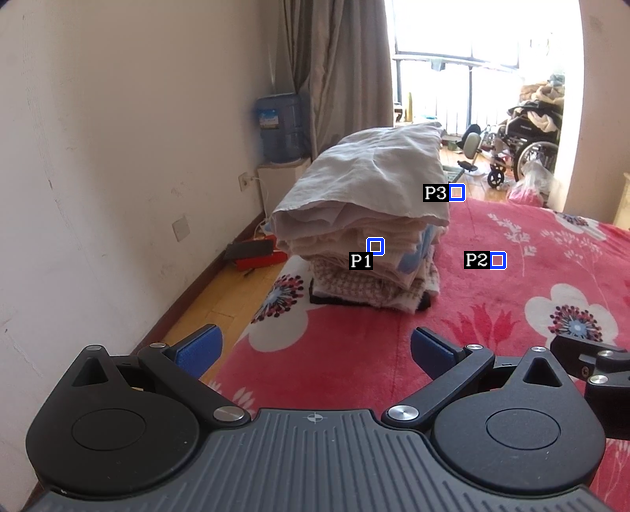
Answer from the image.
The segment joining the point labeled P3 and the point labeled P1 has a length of 79.4 inches.
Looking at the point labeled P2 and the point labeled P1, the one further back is the point labeled P2.
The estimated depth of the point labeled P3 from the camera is 80.9 inches.
